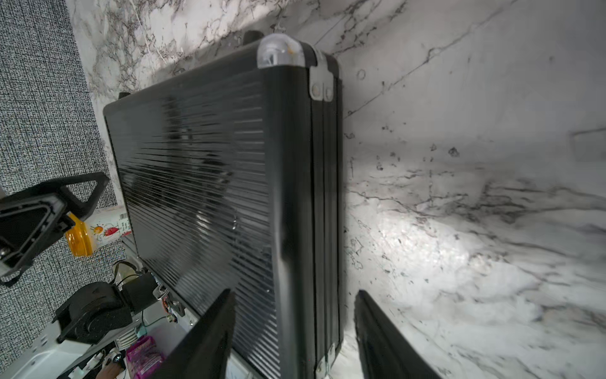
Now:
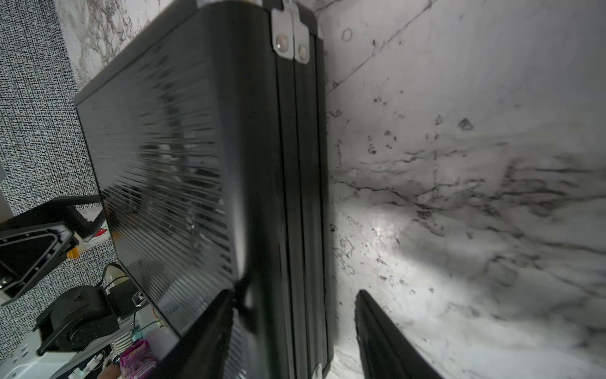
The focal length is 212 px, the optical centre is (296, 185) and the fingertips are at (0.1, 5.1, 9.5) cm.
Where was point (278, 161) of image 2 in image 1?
[310, 179]
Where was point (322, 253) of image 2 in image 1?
[337, 250]
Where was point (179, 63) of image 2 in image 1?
[232, 101]
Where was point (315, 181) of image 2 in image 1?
[334, 191]
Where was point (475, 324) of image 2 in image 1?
[460, 307]
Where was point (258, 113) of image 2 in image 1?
[299, 144]
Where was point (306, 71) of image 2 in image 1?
[330, 107]
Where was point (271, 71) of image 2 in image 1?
[308, 110]
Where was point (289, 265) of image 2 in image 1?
[314, 260]
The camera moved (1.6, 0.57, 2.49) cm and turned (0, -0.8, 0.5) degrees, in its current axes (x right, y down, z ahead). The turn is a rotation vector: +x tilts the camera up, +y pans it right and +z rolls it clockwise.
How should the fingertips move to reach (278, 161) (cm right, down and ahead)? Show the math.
Match in image 1: (310, 179)
Lens distortion: small
Without the rotation = (310, 179) rotated by (0, 0.8, -0.5) degrees = (313, 179)
Parallax in x = 313 - 278 = 35 px
Pixels from centre = 313 - 296 = 17 px
Depth = (focal length * move right - pixels from centre * move ahead) / parallax = (212 * 1.6 - 17 * 2.49) / 35 = (339.2 - 42.33) / 35 = 296.87 / 35 = 8.5 cm
Right of the camera = (x - centre x) * depth / focal length = (278 - 296) * 8.5 / 212 = -0.7 cm
Down from the camera = (y - centre y) * depth / focal length = (161 - 185) * 8.5 / 212 = -1.0 cm
Offset = (right, down, depth) - fingertips = (-0.7, -1.0, 8.5) - (0.1, 5.1, 9.5) = (-0.8, -6.1, -1.0) cm
Between the fingers? no
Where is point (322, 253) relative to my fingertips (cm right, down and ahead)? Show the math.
Match in image 1: (337, 250)
Lens distortion: small
Without the rotation = (337, 250) rotated by (0, 0.8, -0.5) degrees = (341, 250)
Parallax in x = 341 - 322 = 19 px
Pixels from centre = 341 - 296 = 45 px
Depth = (focal length * move right - pixels from centre * move ahead) / parallax = (212 * 1.6 - 45 * 2.49) / 19 = (339.2 - 112.05) / 19 = 227.15 / 19 = 12.0 cm
Right of the camera ≈ 1.5 cm
Down from the camera ≈ 3.5 cm
Offset = (right, down, depth) - fingertips = (1.5, 3.5, 12.0) - (0.1, 5.1, 9.5) = (1.4, -1.6, 2.5) cm
Between the fingers? no
